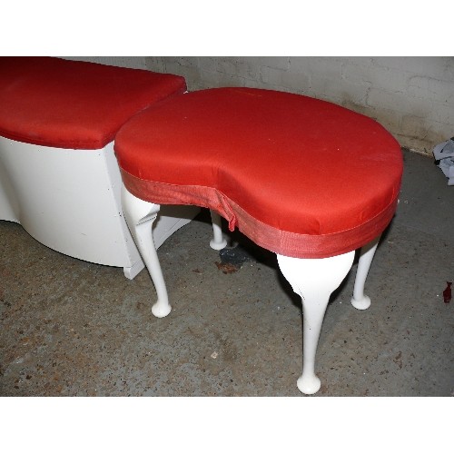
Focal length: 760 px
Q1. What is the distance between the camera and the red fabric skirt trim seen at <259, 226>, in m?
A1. About 1.37 m from the camera.

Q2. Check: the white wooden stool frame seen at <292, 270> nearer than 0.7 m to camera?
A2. no

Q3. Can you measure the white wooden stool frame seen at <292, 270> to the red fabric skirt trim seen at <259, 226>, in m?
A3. Roughly 0.10 m.

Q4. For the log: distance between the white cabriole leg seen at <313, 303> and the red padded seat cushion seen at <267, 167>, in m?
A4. approx 0.27 m

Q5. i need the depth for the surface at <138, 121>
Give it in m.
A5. 1.58 m, roughly.

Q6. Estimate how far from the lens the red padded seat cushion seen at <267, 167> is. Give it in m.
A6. About 1.38 m from the camera.

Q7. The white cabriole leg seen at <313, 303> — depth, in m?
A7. I'd say 1.40 m.

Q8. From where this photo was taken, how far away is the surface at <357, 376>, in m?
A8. About 1.60 m.

